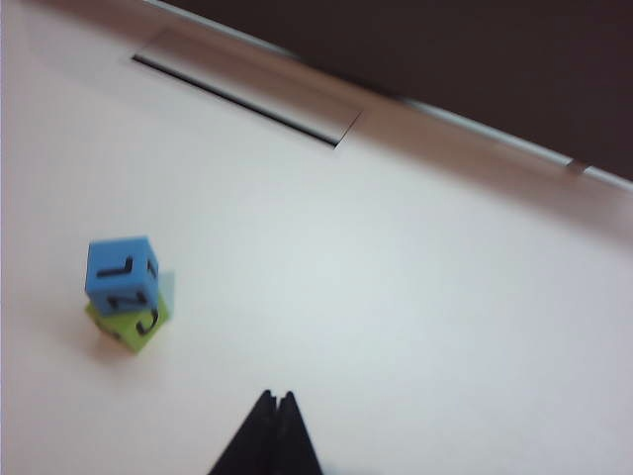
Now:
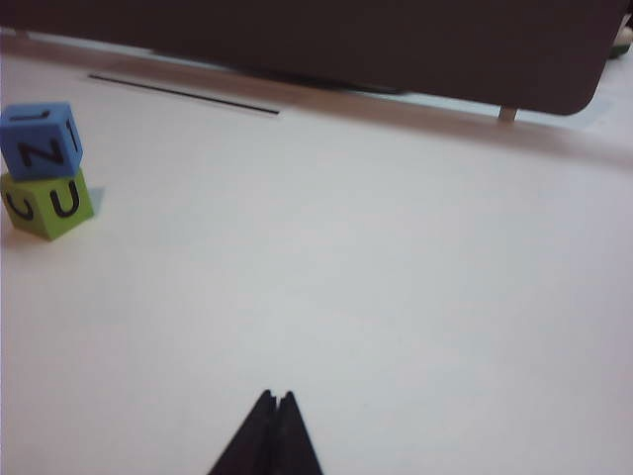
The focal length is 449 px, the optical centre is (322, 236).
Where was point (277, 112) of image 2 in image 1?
[336, 143]
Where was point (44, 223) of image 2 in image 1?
[130, 344]
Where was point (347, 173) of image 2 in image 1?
[405, 261]
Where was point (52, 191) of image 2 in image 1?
[138, 323]
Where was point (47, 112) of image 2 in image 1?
[130, 261]
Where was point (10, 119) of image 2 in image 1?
[97, 275]
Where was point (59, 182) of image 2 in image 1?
[143, 315]
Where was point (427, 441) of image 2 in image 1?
out of view
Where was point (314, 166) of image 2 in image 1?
[372, 247]
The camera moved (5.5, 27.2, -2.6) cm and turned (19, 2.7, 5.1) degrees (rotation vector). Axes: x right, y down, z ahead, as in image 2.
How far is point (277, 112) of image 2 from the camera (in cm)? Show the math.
In image 1: (336, 143)
Lens distortion: small
With the camera's turn undone = (336, 143) rotated by (-19, -2.7, -5.1) degrees = (313, 293)
Disparity in y = 293 − 112 = 181 px
Pixels from centre = 293 − 236 = 57 px
Depth = (focal length × move down − pixels from centre × move ahead) ÷ disparity = (449 × 27.2 − 57 × (-2.6)) ÷ 181 = (12212.8 − (-148.2)) ÷ 181 = 12361 ÷ 181 = 68.3 cm
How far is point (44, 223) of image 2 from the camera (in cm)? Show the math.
In image 1: (130, 344)
Lens distortion: small
With the camera's turn undone = (130, 344) rotated by (-19, -2.7, -5.1) degrees = (90, 550)
Disparity in y = 550 − 223 = 327 px
Pixels from centre = 550 − 236 = 314 px
Depth = (focal length × move down − pixels from centre × move ahead) ÷ disparity = (449 × 27.2 − 314 × (-2.6)) ÷ 327 = (12212.8 − (-816.4)) ÷ 327 = 13029.2 ÷ 327 = 39.8 cm
